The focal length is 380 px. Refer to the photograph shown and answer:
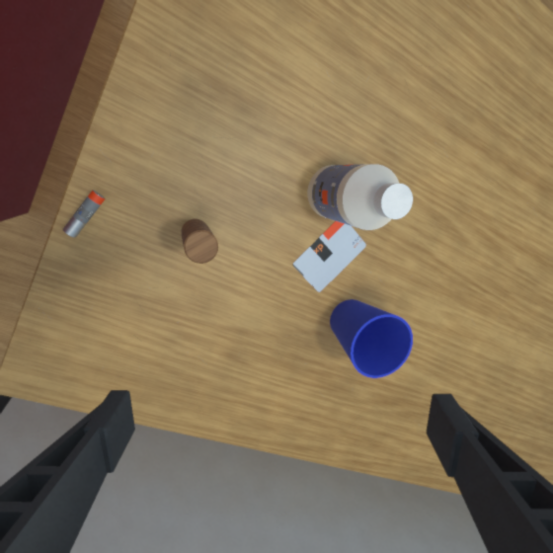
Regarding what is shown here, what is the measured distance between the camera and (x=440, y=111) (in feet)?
1.508

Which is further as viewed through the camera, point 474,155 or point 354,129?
point 474,155

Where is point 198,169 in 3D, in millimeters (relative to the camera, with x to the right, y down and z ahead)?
(-83, -115, 404)

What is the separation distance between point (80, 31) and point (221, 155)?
0.914 m

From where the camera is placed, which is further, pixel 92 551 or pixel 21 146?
pixel 21 146

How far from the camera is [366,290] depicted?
500mm

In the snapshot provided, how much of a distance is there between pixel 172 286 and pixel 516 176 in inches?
18.79

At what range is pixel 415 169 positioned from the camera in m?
0.471

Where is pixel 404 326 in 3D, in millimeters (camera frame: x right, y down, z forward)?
(146, 57, 431)

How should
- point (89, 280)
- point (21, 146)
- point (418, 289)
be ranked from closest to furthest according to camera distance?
1. point (89, 280)
2. point (418, 289)
3. point (21, 146)

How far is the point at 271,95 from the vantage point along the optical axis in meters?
0.403

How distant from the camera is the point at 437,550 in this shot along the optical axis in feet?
2.447

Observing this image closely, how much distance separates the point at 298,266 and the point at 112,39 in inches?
42.49

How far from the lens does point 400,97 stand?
44.2 centimetres

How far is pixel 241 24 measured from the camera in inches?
14.88

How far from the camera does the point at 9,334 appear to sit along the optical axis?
125.9 cm

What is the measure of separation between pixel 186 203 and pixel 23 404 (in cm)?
48.7
